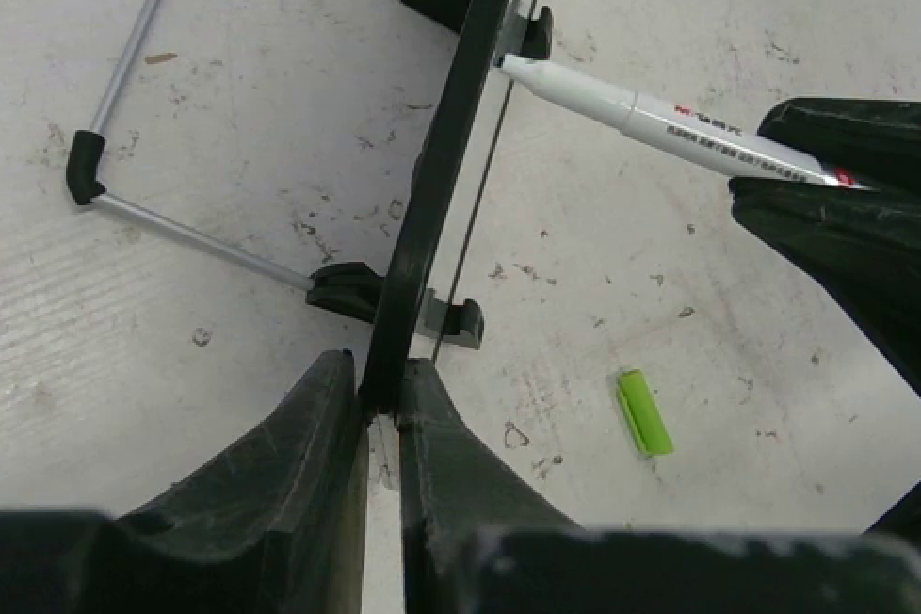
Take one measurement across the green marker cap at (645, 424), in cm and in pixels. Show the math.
True size ~ 4.0 cm
Endpoints: (625, 374), (658, 454)
Apparent size = sqrt((658 - 625)**2 + (454 - 374)**2) = 87 px
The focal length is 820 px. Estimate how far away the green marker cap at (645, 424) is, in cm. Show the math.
Depth = focal length * true size / apparent size = 820 * 4.0 / 87 = 37.7 cm
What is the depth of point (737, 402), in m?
0.421
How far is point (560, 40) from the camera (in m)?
0.408
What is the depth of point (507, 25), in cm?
13.6
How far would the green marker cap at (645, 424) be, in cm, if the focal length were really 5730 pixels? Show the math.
Depth = focal length * true size / apparent size = 5730 * 4.0 / 87 = 263.4 cm
